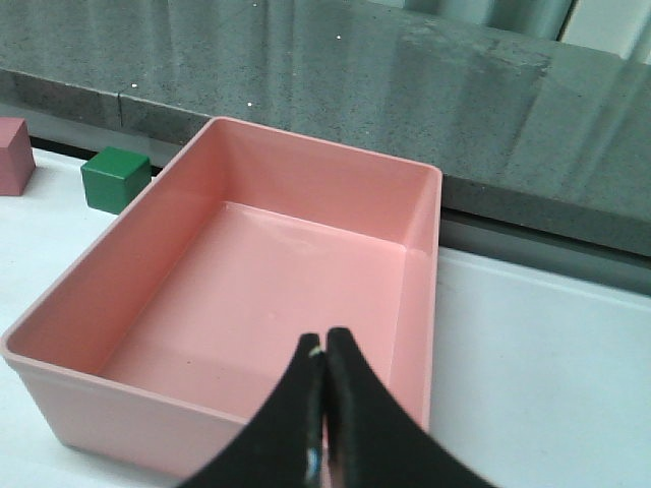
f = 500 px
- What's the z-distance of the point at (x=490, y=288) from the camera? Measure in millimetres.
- Approximately 522 mm.
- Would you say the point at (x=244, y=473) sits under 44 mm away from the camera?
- no
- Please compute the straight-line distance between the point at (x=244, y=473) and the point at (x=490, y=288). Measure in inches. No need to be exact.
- My estimate is 19 in.
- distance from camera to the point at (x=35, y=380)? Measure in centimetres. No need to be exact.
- About 28 cm.
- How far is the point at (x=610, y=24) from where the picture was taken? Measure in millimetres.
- Depth: 952 mm.
